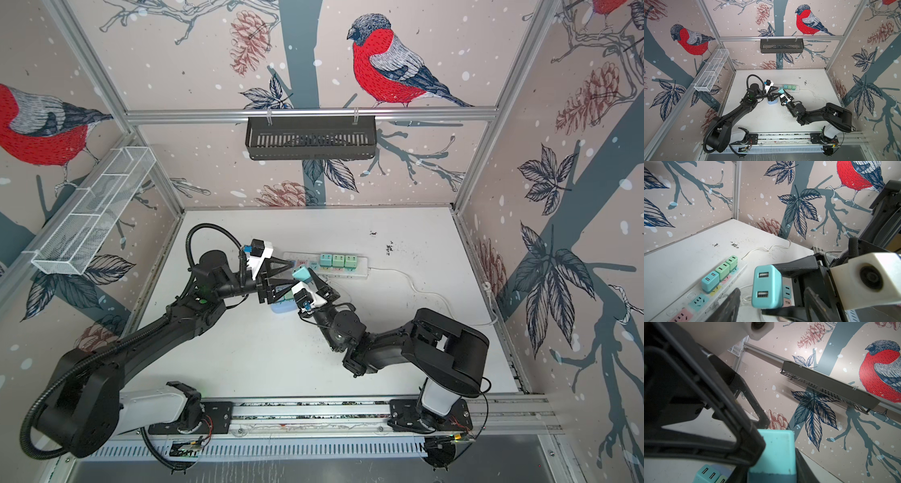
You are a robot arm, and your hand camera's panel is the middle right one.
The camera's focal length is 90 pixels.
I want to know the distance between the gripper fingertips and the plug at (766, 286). I'd put it at 7 mm.
